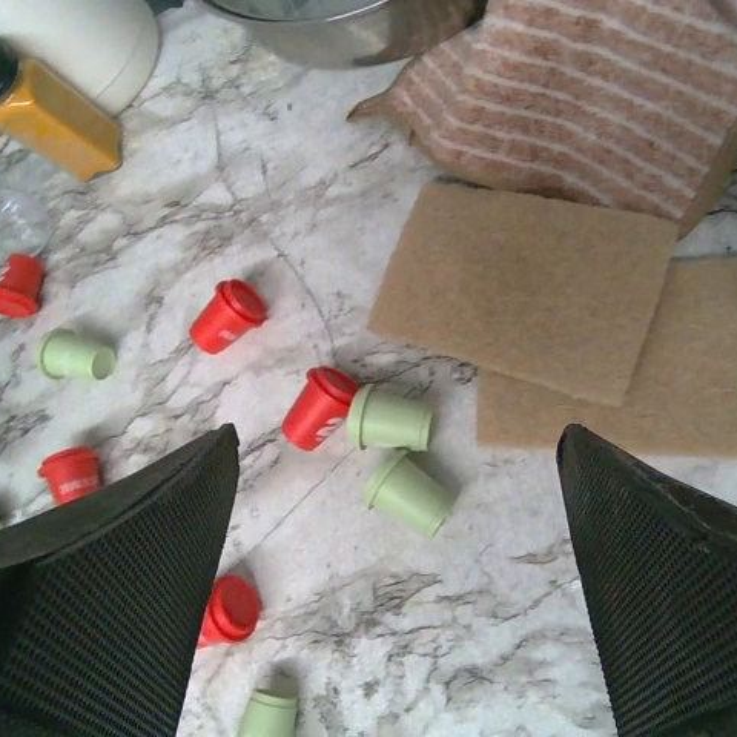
### Where would you grab the tan cloth near (x=532, y=287), its right or left side, to pull it in toward the middle of the image?
Left.

### If the tan cloth near (x=532, y=287) is the target, which direction of camera turn would correct the aim, right or left?
Right.

